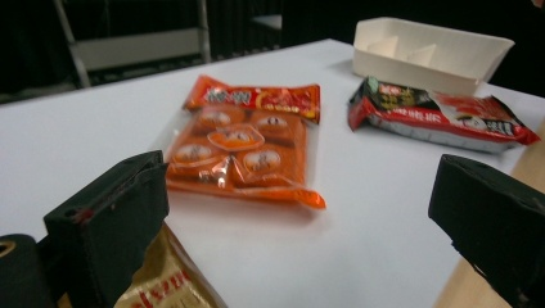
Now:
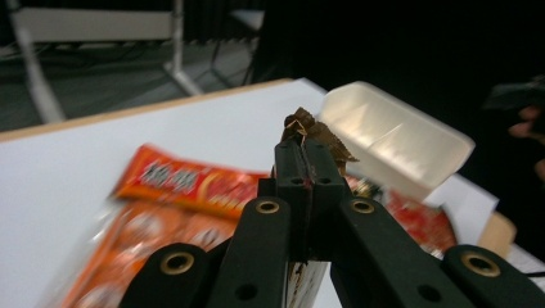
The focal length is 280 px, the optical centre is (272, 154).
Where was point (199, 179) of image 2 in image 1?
[253, 95]
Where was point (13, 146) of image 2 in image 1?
[100, 90]
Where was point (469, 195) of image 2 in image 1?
[522, 98]
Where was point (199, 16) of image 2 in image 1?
[222, 31]
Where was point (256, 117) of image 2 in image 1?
[293, 63]
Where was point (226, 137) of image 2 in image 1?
[270, 76]
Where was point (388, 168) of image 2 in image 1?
[429, 73]
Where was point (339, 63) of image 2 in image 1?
hidden
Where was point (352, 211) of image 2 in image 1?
on the gripper
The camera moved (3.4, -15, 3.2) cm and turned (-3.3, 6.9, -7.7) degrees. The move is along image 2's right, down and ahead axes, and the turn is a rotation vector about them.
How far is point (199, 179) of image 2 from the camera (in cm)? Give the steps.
Same point in image 1: (253, 95)
Lens distortion: small
With the camera's turn undone = (253, 95) rotated by (3.3, -6.9, 7.7) degrees = (228, 73)
Shift in y = 73 - 179 = -106 px
Pixels from centre = 73 - 154 = -81 px
Depth = (focal length * move down - pixels from centre * move ahead) / shift = (280 * (-15) - (-81) * 3.2) / (-106) = (-4200 - (-259.2)) / (-106) = -3940.8 / (-106) = 37.2 cm
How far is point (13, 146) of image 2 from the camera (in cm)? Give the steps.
Same point in image 1: (100, 90)
Lens distortion: small
With the camera's turn undone = (100, 90) rotated by (3.3, -6.9, 7.7) degrees = (59, 39)
Shift in y = 39 - 146 = -107 px
Pixels from centre = 39 - 154 = -115 px
Depth = (focal length * move down - pixels from centre * move ahead) / shift = (280 * (-15) - (-115) * 3.2) / (-107) = (-4200 - (-368)) / (-107) = -3832 / (-107) = 35.8 cm
